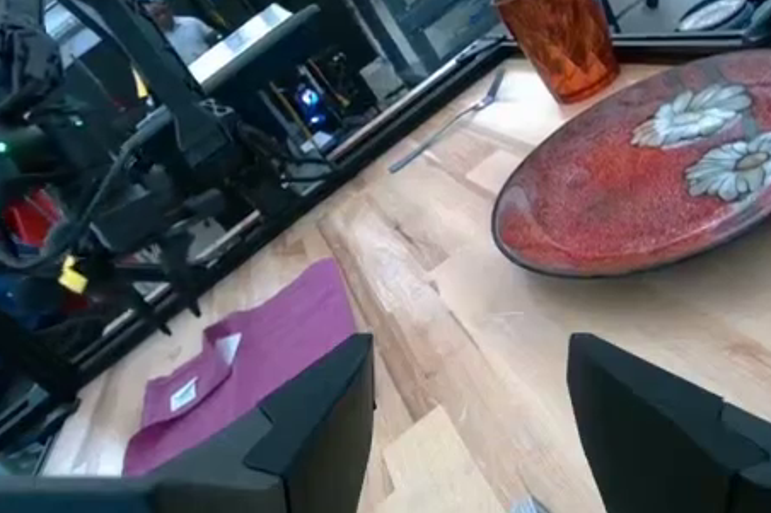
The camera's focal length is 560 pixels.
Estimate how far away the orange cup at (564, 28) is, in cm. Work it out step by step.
Actual span ≈ 7.9 cm
Opposite edges: (524, 52), (602, 7)
Span in pixels = √((602 − 524)² + (52 − 7)²) = 90 px
Depth = focal length × actual span / span in pixels = 560 × 7.9 / 90 = 49.2 cm
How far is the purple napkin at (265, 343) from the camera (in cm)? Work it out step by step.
Actual span ≈ 23.6 cm
Opposite edges: (140, 427), (344, 291)
Span in pixels = √((344 − 140)² + (427 − 291)²) = 245 px
Depth = focal length × actual span / span in pixels = 560 × 23.6 / 245 = 53.9 cm
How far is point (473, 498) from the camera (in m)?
0.263
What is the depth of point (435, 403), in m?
0.326
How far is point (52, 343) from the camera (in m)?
0.735
